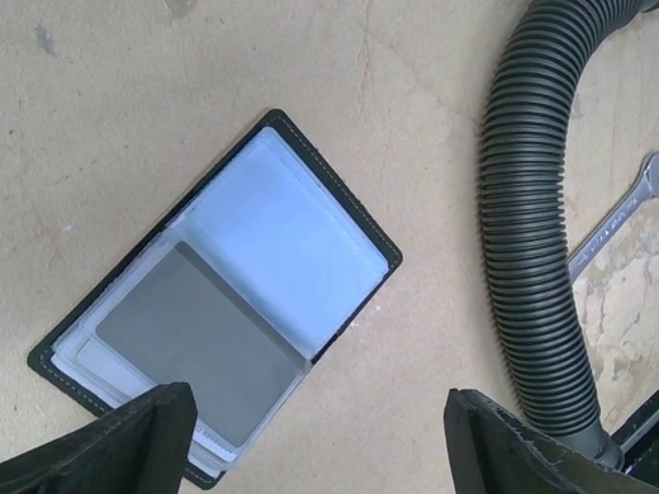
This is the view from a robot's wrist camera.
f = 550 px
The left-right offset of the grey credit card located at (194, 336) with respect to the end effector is 0.060 m left.
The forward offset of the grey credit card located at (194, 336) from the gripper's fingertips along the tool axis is 0.072 m.
